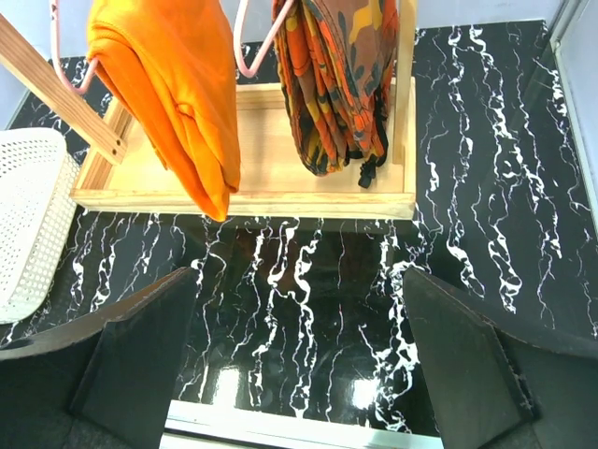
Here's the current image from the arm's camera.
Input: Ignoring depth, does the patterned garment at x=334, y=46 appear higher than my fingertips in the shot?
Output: yes
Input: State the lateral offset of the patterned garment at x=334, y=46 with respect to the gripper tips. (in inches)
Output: right by 1
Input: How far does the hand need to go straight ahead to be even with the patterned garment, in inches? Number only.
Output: 8
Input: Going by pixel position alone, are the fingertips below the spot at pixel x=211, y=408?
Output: no
